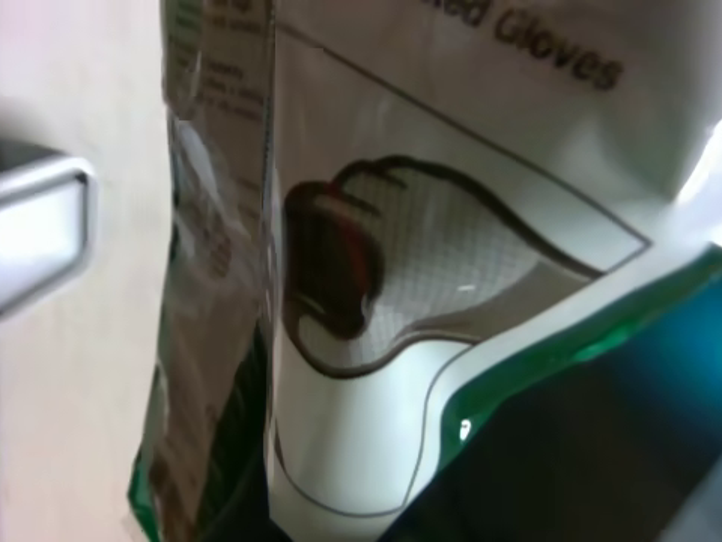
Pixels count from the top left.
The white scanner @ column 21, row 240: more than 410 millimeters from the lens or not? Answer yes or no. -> no
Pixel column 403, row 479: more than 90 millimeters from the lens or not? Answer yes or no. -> no
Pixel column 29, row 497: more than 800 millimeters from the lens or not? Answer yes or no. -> no
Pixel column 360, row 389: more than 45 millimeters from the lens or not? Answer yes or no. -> yes
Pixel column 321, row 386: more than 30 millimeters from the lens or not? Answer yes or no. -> yes
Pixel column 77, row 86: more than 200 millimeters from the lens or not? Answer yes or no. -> yes
